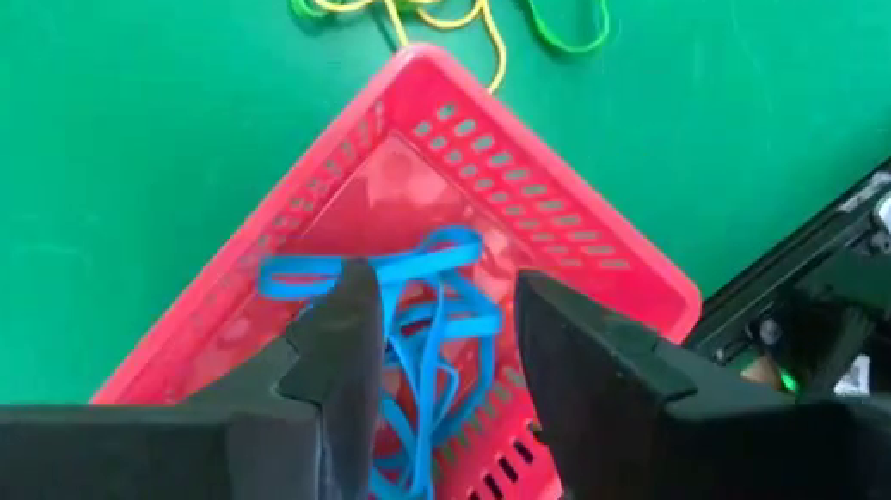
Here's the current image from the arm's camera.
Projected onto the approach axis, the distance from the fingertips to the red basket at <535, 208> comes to 68 mm.
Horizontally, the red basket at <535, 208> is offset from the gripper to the right.
